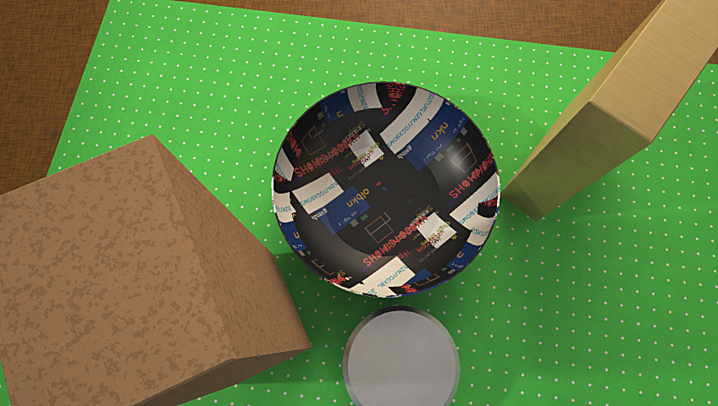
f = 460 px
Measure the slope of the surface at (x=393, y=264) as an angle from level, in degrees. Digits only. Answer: 29
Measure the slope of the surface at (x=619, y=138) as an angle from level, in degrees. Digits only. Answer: 90
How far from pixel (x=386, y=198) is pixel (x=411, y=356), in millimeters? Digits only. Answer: 134
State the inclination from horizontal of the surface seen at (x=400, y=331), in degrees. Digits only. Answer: 0
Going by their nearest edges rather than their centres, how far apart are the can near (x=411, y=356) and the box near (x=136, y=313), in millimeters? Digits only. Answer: 26
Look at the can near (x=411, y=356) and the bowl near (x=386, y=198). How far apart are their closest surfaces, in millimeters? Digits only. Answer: 8
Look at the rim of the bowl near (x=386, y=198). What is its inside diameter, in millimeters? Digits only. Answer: 173
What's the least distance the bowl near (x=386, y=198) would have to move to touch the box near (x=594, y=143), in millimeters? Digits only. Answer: 14
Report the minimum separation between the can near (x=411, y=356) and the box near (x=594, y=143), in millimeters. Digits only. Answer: 124
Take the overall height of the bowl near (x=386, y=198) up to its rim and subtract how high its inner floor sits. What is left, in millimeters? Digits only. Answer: 45
